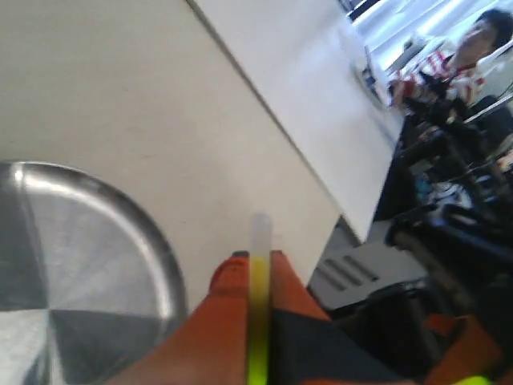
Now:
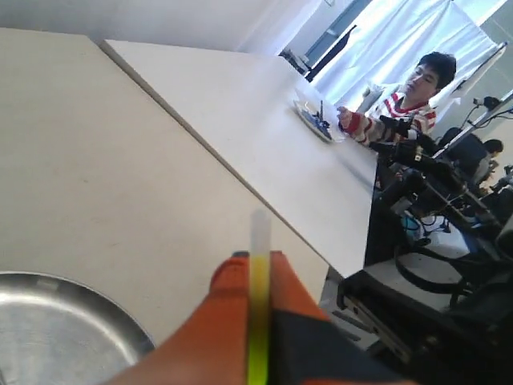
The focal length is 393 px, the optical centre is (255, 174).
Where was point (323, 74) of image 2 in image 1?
[367, 16]
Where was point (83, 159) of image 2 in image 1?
[125, 67]
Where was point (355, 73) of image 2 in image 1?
[401, 19]
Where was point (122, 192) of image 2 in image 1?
[159, 108]
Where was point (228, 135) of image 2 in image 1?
[265, 66]
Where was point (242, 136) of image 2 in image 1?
[278, 70]
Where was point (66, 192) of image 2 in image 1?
[107, 97]
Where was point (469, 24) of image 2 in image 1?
out of view
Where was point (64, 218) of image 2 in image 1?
[105, 123]
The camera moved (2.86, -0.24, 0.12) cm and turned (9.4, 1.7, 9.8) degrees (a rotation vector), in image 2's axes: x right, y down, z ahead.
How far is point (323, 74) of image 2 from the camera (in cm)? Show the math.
In image 1: (367, 16)
Lens distortion: small
Without the rotation = (367, 16) rotated by (-9.4, -1.7, -9.8) degrees = (328, 73)
Shift in x = 328 − 323 = 5 px, too small to triangulate
Depth ≈ 339.5 cm
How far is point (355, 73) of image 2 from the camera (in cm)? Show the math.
In image 1: (401, 19)
Lens distortion: small
Without the rotation = (401, 19) rotated by (-9.4, -1.7, -9.8) degrees = (359, 71)
Shift in x = 359 − 355 = 4 px, too small to triangulate
Depth ≈ 332.6 cm
